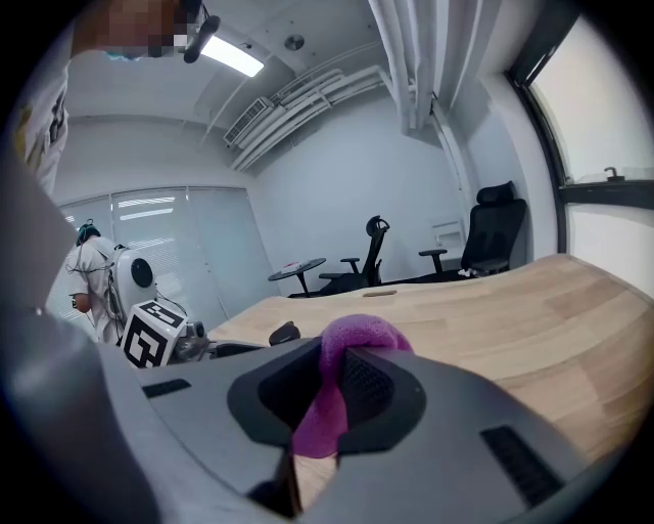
### From the camera, how far is the spot at pixel (344, 234)? Tell me briefly.
The distance between the lens and the spot at pixel (344, 234) is 2.14 metres.

### From the camera, how far is the spot at pixel (380, 297)? Tell me briefly.
The distance between the lens and the spot at pixel (380, 297) is 0.46 metres.

### From the camera, how far is the spot at pixel (206, 290)? Tell me briefly.
The distance between the lens and the spot at pixel (206, 290) is 1.72 metres.

### From the camera, how far is the spot at pixel (213, 230)? Tell me briefly.
The distance between the lens and the spot at pixel (213, 230) is 1.90 metres.

